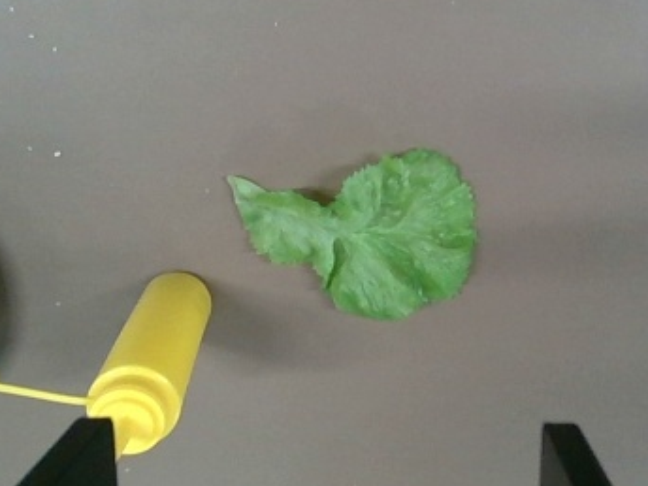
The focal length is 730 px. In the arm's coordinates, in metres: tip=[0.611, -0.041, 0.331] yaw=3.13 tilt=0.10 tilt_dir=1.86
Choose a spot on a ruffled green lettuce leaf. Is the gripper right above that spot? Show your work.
Ruffled green lettuce leaf: at (373, 232)
Spot straight below the gripper: (346, 159)
Gap right in the image ≈ 0.018 m
Gap up in the image ≈ -0.047 m
Image right, in the arm's axes = (cos(yaw), sin(yaw)) = (cos(3.13), sin(3.13)) = (-1.000, 0.012)
Image up, in the arm's axes = (-sin(yaw), cos(yaw)) = (-0.012, -1.000)
Move = gap right × image right + gap up × image up = 0.018 × (-1.000, 0.012) + (-0.047) × (-0.012, -1.000) = (-0.017, 0.047) m
New position = tip + move = (0.611, -0.041) + (-0.017, 0.047) = (0.594, 0.006) m
Length of the move = √((-0.017)² + 0.047²) = 0.050 m
Lined up (within 0.02 m)? 0.050 ≥ 0.02, so no
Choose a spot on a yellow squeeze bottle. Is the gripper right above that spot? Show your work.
Yellow squeeze bottle: at (153, 360)
Spot straight below the gripper: (346, 159)
Gap right in the image ≈ -0.106 m
Gap up in the image ≈ -0.087 m
Image right, in the arm's axes = (cos(yaw), sin(yaw)) = (cos(3.13), sin(3.13)) = (-1.000, 0.012)
Image up, in the arm's axes = (-sin(yaw), cos(yaw)) = (-0.012, -1.000)
Move = gap right × image right + gap up × image up = -0.106 × (-1.000, 0.012) + (-0.087) × (-0.012, -1.000) = (0.107, 0.086) m
New position = tip + move = (0.611, -0.041) + (0.107, 0.086) = (0.718, 0.045) m
Length of the move = √(0.107² + 0.086²) = 0.137 m
Lined up (within 0.02 m)? 0.137 ≥ 0.02, so no
